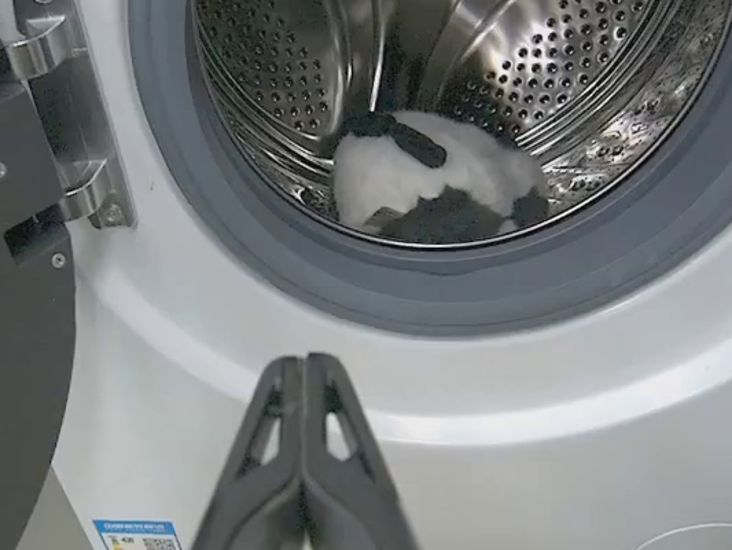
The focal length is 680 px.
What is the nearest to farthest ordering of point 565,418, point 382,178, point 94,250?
point 94,250
point 565,418
point 382,178

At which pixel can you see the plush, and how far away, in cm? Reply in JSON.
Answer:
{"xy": [437, 191], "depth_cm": 53.4}

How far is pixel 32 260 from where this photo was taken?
321 millimetres

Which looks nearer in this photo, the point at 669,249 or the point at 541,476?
the point at 669,249

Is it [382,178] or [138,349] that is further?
[382,178]

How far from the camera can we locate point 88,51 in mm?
335

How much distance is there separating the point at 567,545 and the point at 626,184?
0.281 meters

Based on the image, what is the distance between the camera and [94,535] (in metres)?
0.541

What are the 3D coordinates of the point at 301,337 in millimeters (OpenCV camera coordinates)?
(-44, 42, 440)

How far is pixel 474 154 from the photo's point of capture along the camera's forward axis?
0.549 metres

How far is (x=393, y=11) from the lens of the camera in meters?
0.642

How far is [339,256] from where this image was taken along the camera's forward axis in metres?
0.459

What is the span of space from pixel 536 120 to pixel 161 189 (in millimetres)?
382

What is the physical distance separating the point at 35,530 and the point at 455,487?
1.566 ft

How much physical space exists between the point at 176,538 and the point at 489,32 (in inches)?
20.90

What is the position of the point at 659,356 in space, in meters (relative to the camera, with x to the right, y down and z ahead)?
(0.185, 0.053, 0.442)

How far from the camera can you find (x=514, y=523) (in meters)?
0.513

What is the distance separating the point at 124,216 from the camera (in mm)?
387
